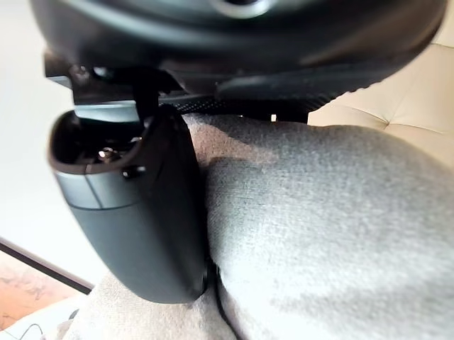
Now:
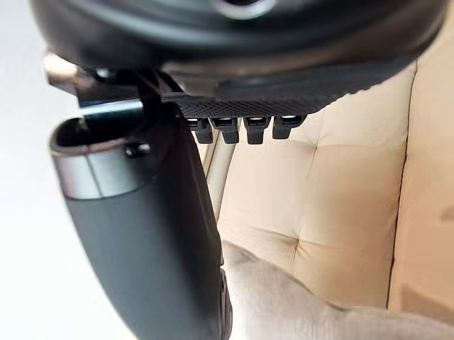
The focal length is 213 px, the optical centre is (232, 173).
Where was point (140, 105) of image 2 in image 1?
moved
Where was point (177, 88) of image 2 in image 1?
on the gripper
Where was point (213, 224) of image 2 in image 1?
on the gripper
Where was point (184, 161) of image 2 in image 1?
on the gripper
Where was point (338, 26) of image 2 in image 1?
on the gripper
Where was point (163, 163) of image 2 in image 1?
on the gripper
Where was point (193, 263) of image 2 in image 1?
on the gripper
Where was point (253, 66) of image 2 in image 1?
on the gripper
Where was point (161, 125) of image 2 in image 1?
on the gripper
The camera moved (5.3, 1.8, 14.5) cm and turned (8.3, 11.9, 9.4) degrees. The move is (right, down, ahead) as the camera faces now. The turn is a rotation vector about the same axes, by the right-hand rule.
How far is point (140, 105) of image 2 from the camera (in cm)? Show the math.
Match in image 1: it moved, so can't triangulate
Depth ≈ 4.7 cm
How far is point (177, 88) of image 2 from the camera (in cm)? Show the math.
Match in image 1: it moves with the camera, so can't triangulate
Depth ≈ 5.5 cm
